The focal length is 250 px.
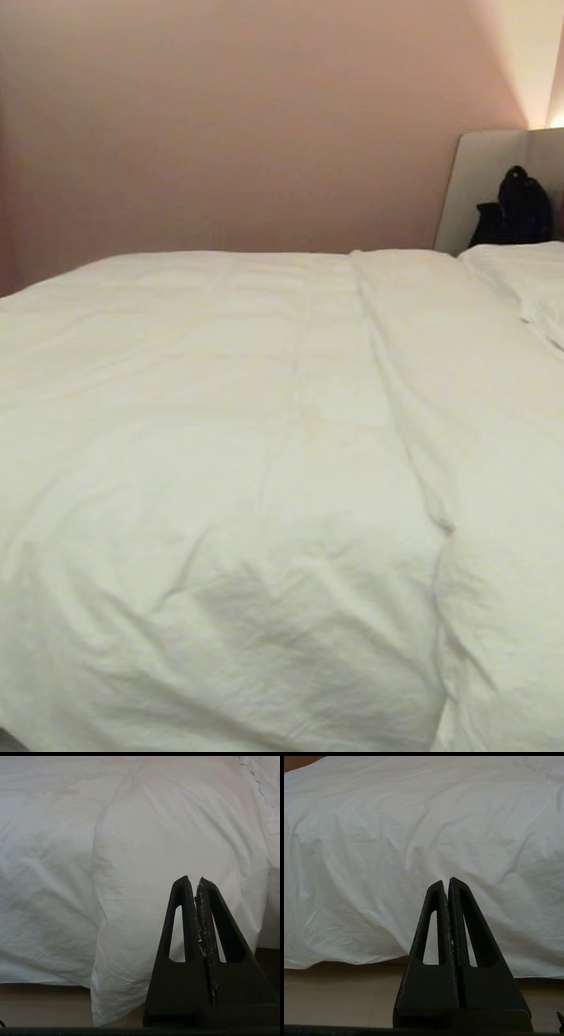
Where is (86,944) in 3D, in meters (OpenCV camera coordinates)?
(-0.117, 0.110, 0.593)

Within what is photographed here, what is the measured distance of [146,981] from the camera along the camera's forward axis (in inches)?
19.18

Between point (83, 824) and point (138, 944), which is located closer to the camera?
point (138, 944)

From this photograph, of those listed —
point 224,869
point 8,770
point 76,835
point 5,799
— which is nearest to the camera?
point 224,869

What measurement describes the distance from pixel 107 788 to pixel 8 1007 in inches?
30.20

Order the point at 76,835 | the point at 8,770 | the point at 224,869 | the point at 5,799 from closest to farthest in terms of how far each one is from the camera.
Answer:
the point at 224,869 → the point at 76,835 → the point at 5,799 → the point at 8,770

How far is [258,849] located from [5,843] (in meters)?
0.52

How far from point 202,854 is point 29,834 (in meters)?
0.38

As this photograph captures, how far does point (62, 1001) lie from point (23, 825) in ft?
1.89

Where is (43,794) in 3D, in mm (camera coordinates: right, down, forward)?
(-251, -270, 714)

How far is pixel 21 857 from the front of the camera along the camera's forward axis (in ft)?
1.90

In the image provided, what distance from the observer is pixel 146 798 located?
20.03 inches

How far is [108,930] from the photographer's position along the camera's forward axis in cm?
46.8

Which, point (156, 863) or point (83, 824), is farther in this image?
point (83, 824)

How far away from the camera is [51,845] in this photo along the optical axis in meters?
0.56

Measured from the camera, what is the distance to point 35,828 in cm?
58.7

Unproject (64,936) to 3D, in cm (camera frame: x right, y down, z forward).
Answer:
(-16.8, 9.1, 60.4)

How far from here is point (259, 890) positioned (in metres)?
0.40

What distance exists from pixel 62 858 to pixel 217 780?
36.7 cm

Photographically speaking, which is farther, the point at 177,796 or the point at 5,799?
the point at 5,799

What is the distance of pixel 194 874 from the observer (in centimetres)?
42.3

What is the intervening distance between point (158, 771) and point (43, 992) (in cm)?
80.3

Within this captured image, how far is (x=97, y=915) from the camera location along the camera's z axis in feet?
1.81
